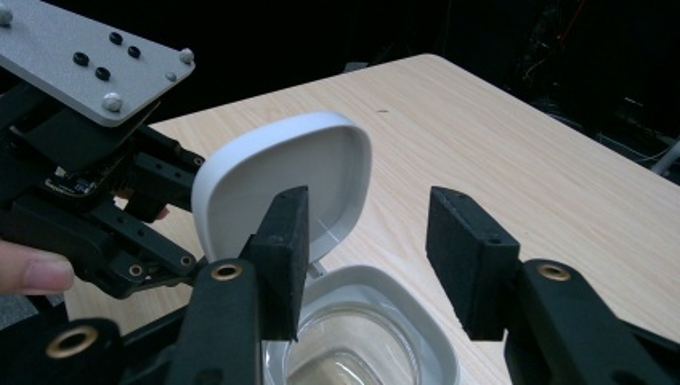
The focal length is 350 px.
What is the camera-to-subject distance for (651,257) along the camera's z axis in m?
0.332

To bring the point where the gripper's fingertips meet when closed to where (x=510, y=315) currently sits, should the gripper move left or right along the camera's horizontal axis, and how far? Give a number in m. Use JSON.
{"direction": "right", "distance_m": 0.027}

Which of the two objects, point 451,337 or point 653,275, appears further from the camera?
point 653,275

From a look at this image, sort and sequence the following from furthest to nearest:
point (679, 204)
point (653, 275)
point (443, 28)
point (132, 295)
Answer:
1. point (443, 28)
2. point (679, 204)
3. point (653, 275)
4. point (132, 295)

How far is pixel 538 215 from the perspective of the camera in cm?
35.6

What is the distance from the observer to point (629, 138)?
1.661 metres

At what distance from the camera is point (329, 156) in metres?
0.143

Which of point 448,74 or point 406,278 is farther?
point 448,74

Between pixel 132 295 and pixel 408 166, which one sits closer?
pixel 132 295

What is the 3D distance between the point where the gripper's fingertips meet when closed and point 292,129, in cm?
4.0

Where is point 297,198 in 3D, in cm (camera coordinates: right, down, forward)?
(-1.1, 0.1, 9.6)

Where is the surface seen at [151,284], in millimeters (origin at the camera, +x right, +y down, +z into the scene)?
(-89, 43, 164)

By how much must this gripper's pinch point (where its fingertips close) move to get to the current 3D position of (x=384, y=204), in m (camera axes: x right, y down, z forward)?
(0.036, 0.003, 0.234)

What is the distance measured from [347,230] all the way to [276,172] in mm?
57

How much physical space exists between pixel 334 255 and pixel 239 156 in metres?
0.201

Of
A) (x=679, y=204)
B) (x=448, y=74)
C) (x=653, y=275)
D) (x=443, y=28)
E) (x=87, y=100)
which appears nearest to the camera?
(x=87, y=100)

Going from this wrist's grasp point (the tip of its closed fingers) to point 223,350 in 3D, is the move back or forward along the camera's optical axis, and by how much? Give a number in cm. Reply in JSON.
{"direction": "back", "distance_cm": 6.2}

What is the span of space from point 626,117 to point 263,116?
201.8 centimetres

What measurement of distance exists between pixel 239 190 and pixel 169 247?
2.68 inches

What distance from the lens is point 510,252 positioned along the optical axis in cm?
7.1

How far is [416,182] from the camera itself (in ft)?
1.230

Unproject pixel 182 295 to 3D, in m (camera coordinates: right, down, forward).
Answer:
(-0.117, 0.077, 0.259)

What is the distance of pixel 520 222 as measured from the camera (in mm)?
348

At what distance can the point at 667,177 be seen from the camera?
4.624ft

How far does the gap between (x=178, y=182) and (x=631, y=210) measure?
17.63 inches

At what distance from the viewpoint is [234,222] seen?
0.135 m

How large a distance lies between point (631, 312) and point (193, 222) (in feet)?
1.246
